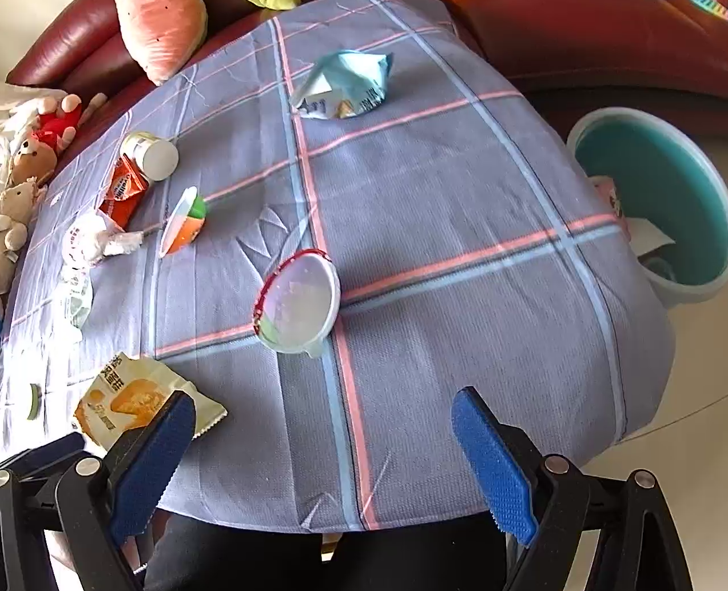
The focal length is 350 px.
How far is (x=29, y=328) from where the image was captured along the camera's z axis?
14.57 inches

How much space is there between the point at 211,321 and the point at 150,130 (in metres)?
0.408

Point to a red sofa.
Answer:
(587, 16)

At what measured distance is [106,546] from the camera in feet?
0.130

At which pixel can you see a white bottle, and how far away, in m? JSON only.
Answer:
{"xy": [152, 154], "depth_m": 0.330}

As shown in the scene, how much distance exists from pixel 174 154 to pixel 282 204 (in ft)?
0.641

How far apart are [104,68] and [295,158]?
3.858 feet

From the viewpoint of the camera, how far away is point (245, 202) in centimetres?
29.9

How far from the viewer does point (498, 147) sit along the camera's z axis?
24.5 cm

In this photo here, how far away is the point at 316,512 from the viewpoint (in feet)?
0.601

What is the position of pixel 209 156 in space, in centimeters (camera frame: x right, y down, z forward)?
(-17.2, -16.0, 34.9)

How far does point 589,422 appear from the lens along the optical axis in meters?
0.163

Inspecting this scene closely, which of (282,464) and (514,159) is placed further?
(514,159)

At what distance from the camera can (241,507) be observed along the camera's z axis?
195mm

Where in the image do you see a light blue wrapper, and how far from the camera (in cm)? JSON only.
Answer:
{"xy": [343, 84], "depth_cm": 27.5}

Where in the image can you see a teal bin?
(666,199)

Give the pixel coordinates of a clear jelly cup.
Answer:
(298, 302)

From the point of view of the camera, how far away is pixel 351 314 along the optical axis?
0.229m

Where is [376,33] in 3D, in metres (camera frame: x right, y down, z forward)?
(0.027, -0.337, 0.360)

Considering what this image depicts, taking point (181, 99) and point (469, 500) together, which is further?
point (181, 99)

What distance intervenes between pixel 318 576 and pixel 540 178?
0.380 metres

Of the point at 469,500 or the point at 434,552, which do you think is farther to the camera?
the point at 434,552
